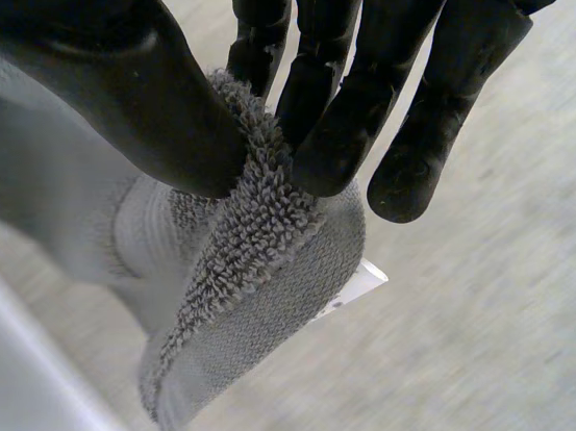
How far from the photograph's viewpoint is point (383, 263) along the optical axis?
0.559 meters

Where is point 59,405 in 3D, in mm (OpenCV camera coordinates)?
(-288, 241, 498)

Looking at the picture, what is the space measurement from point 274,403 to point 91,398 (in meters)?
0.252

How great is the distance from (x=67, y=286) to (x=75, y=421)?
0.183 metres

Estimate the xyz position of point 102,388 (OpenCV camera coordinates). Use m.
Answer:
(-0.254, 0.238, 0.545)

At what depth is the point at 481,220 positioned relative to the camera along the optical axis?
56.4 centimetres

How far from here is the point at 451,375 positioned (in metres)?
0.526

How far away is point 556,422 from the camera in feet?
1.673

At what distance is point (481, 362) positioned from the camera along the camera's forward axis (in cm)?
52.8

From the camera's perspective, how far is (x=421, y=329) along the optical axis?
0.540m

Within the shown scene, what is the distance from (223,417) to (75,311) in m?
0.257

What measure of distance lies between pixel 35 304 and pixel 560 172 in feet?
2.495

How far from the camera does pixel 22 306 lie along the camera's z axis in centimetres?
57.4

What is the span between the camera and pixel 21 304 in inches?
22.62

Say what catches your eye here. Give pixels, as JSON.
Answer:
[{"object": "towel", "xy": [244, 290]}, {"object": "small white label", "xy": [357, 283]}]
